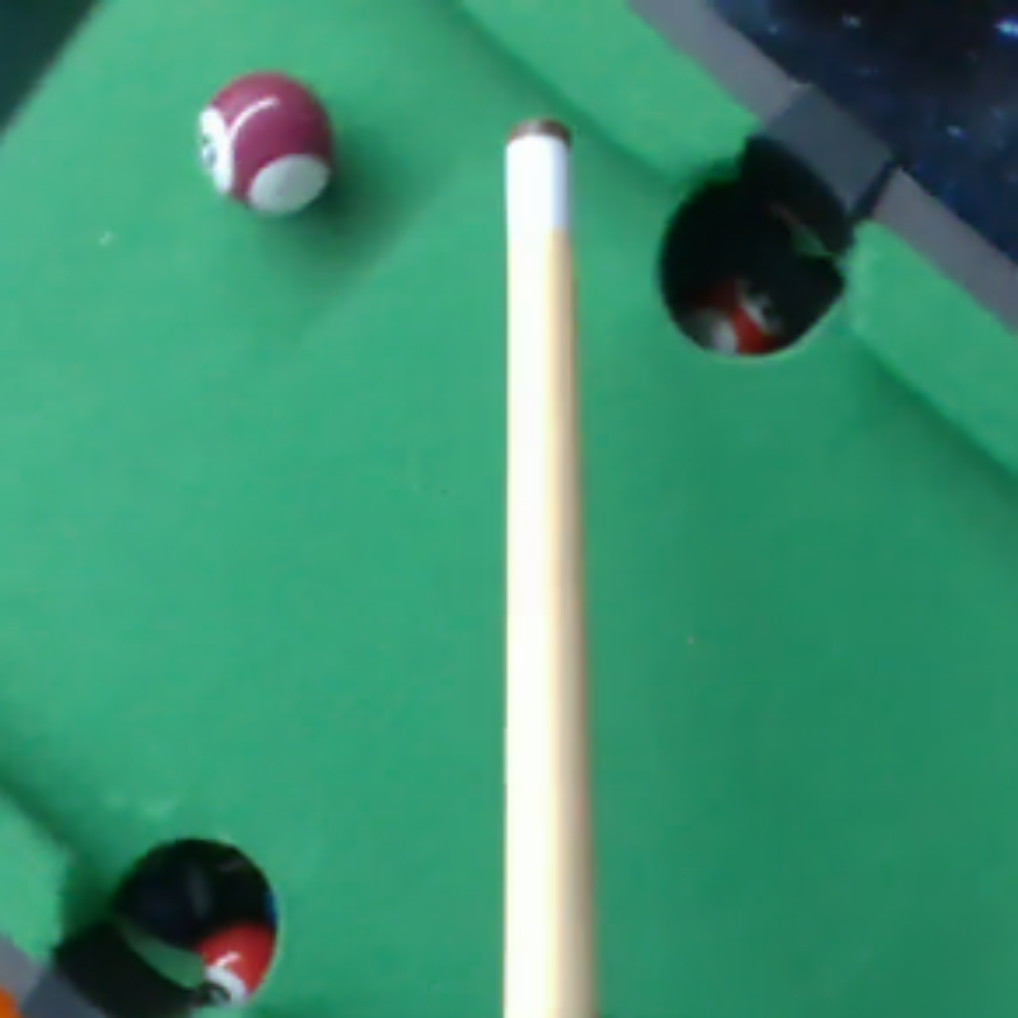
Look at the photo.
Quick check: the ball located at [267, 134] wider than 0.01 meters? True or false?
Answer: true
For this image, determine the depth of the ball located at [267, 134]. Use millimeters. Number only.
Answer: 287
